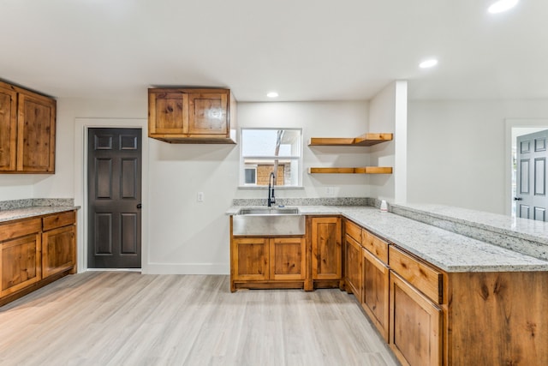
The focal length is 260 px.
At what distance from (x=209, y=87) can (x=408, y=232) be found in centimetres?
255

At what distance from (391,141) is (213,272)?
2.79m

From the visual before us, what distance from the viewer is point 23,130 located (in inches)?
118

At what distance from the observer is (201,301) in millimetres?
2719

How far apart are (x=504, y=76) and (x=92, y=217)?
17.2 feet

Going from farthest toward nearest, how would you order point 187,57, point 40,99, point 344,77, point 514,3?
point 40,99 > point 344,77 > point 187,57 > point 514,3

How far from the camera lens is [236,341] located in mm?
2053

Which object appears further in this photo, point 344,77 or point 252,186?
point 252,186

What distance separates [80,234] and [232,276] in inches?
89.8

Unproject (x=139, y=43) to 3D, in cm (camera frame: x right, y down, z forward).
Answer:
(-107, -111, 206)

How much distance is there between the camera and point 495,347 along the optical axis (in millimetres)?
1238

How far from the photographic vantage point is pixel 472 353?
4.05 feet

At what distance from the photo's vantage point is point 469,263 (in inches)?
48.6

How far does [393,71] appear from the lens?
261 cm

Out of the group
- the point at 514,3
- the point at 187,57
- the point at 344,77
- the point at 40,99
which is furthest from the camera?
the point at 40,99

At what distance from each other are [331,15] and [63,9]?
1709 mm

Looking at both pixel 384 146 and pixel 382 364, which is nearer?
pixel 382 364

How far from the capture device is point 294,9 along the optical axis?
5.37 feet

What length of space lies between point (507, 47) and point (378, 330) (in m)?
2.54

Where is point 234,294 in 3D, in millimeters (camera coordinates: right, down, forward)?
(-442, 1235, 2875)

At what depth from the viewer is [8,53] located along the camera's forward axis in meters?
2.24

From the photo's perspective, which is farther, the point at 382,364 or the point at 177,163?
the point at 177,163

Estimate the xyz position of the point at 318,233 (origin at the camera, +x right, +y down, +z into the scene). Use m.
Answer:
(0.50, 0.57, 2.94)
